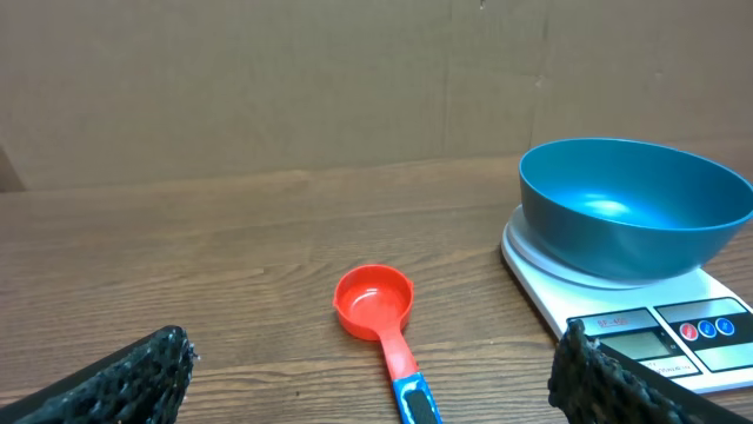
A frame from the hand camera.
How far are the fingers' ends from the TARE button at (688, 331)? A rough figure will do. 30cm
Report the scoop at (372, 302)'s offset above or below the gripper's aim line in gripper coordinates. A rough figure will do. Down by 14cm
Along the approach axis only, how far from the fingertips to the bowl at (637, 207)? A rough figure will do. 26cm
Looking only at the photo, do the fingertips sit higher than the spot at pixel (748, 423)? Yes
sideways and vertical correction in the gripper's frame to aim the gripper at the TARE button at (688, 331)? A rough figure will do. Right by 23cm, down by 13cm
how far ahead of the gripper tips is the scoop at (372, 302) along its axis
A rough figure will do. 19cm
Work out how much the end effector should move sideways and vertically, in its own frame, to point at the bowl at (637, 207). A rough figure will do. Right by 25cm, down by 9cm
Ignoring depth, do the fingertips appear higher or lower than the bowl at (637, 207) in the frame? Lower
